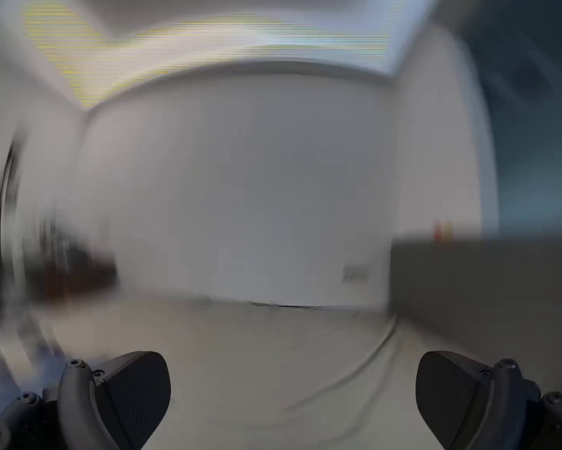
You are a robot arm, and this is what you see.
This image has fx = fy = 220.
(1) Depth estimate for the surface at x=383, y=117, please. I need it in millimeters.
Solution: 1476 millimeters.
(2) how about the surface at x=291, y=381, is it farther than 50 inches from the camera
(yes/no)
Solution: No.
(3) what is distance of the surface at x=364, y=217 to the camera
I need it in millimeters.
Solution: 1438 millimeters.
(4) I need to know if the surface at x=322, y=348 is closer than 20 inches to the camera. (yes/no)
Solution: No.
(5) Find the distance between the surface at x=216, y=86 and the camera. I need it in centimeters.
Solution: 166.0 centimeters.
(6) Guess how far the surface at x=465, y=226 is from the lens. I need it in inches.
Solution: 27.1 inches.
